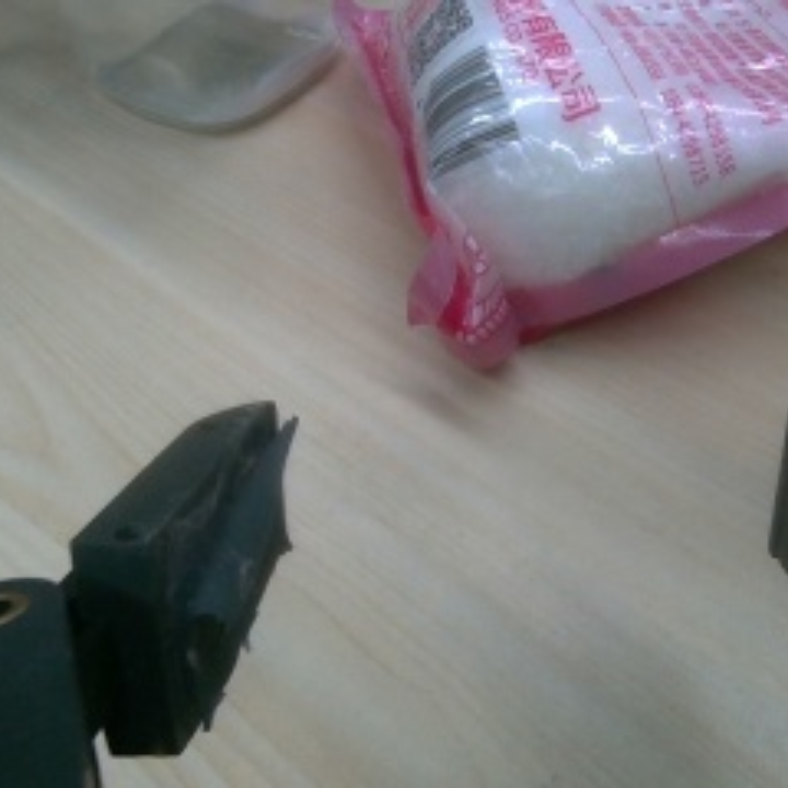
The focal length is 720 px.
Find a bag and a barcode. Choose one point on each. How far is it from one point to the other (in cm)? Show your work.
Bag: at (628, 132), depth ~ 14.2 cm
Barcode: at (471, 123), depth ~ 14.9 cm
Offset in the image plane ~ 3.2 cm
Depth offset = 14.9 - 14.2 = 0.7 cm
Distance = sqrt(offset in the image plane**2 + depth offset**2) = sqrt(3.2**2 + 0.7**2) = 3.3 cm
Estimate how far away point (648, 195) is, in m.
0.143
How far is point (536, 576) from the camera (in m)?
0.137
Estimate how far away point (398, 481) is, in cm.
15.1
